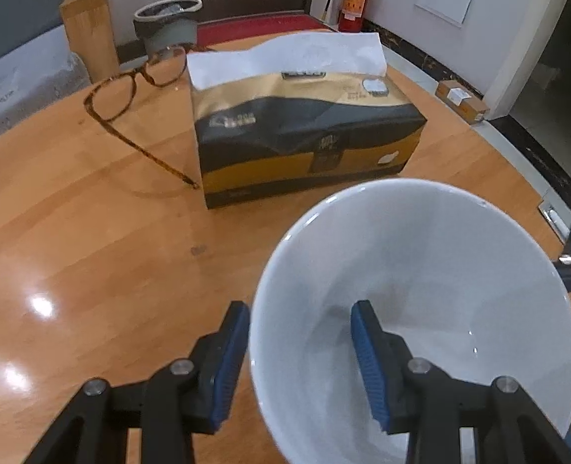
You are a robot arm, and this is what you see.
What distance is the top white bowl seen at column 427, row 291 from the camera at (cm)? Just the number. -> 12.9
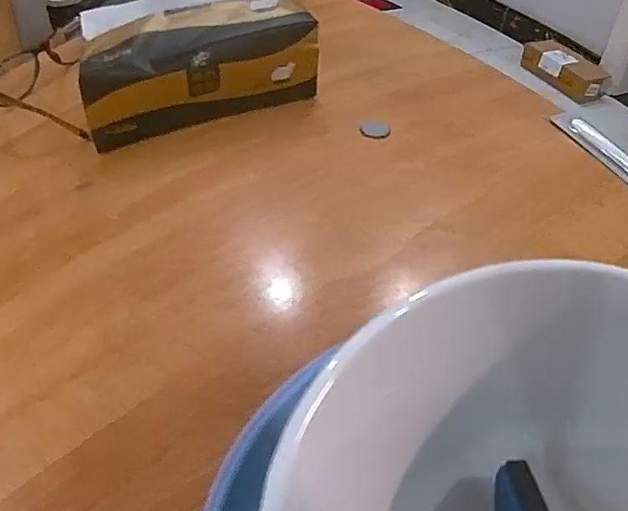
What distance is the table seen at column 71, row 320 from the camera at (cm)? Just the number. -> 23.1
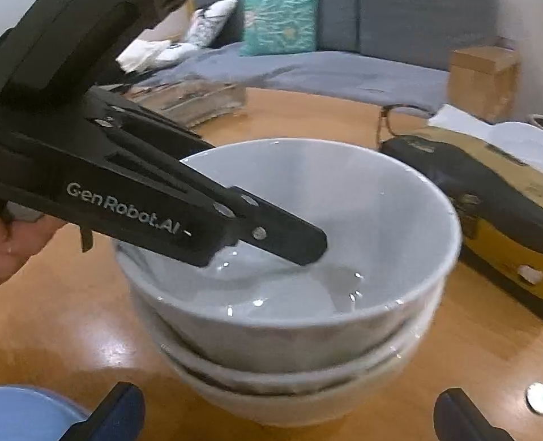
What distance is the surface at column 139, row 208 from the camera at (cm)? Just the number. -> 9.9
